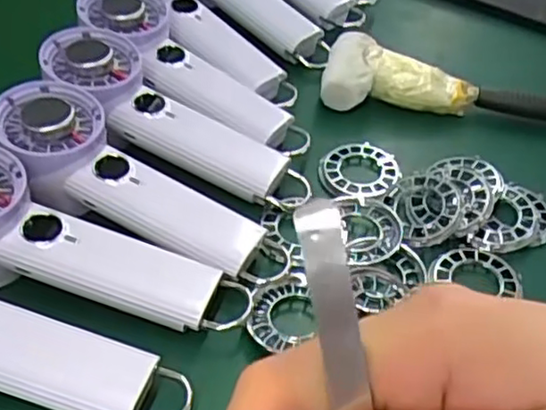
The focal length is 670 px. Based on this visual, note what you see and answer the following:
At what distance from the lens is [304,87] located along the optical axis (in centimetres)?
55.2

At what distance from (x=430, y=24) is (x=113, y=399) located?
1.647ft

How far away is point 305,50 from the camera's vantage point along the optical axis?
0.594 meters

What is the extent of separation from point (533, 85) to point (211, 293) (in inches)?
19.31

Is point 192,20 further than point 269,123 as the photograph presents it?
Yes

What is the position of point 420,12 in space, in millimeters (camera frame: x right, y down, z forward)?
(149, -194, 677)

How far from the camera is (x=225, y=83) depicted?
501 mm

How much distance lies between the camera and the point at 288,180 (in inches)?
18.48

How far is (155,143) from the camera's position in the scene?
45.9 cm

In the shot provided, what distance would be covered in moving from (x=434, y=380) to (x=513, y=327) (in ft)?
0.067

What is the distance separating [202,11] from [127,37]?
0.310ft

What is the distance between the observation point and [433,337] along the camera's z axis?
14.0 centimetres

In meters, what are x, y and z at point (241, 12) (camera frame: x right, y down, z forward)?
(-0.026, -0.165, 0.595)

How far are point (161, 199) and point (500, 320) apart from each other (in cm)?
29.9

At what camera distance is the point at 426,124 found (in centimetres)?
54.7

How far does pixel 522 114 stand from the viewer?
536 mm

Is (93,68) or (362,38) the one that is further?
(362,38)

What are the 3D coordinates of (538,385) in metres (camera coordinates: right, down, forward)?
(0.055, 0.037, 0.134)

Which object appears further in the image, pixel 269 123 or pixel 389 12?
pixel 389 12

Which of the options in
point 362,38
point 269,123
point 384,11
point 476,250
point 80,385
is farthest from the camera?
point 384,11

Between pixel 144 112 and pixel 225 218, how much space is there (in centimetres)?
10.1

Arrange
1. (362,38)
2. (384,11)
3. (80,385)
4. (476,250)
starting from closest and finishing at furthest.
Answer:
1. (80,385)
2. (476,250)
3. (362,38)
4. (384,11)

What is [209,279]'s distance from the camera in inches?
15.17
